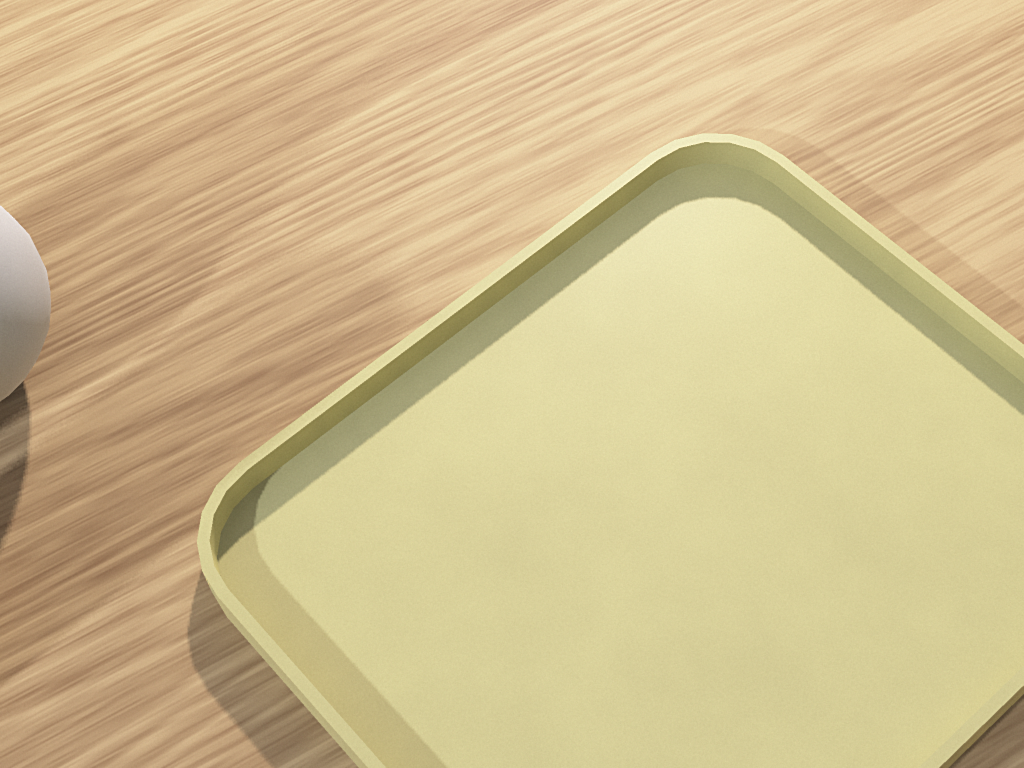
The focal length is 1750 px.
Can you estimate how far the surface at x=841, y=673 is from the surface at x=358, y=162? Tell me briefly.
Straight line: 225 mm.
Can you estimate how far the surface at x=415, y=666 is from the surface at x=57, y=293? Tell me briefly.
Straight line: 171 mm.
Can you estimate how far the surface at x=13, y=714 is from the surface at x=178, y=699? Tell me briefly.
Straight line: 45 mm.
